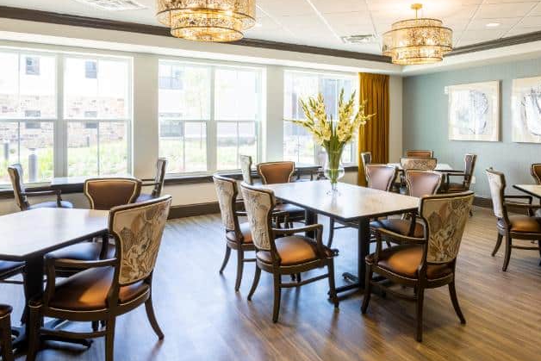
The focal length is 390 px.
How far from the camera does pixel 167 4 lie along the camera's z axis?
112 inches

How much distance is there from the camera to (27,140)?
5.68m

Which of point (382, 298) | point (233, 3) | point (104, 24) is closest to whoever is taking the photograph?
point (233, 3)

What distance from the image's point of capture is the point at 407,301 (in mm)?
3197

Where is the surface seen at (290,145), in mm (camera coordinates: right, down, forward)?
(424, -713, 7559)

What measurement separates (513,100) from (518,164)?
109 centimetres

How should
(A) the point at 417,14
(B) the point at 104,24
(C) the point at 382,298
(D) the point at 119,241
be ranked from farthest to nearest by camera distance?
(B) the point at 104,24 → (A) the point at 417,14 → (C) the point at 382,298 → (D) the point at 119,241

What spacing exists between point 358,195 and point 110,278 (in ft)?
7.29

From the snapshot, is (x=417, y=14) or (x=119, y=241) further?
(x=417, y=14)

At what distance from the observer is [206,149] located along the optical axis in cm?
680

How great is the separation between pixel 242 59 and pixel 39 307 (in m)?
4.67

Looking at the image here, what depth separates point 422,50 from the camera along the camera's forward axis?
12.5ft

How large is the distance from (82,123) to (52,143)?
1.51 feet

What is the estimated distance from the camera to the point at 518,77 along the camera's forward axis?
5.81m

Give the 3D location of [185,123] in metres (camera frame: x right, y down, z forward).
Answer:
(-1.38, -0.97, 6.59)

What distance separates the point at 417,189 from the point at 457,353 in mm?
2073

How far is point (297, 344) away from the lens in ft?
8.86

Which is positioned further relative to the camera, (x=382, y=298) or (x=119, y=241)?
(x=382, y=298)

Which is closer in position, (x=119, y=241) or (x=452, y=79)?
(x=119, y=241)

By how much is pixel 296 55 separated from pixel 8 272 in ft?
16.4

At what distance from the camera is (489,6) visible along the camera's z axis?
385cm

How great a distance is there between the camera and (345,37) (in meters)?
5.68

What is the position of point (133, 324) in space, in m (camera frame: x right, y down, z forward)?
(-0.97, 1.02, 3.08)
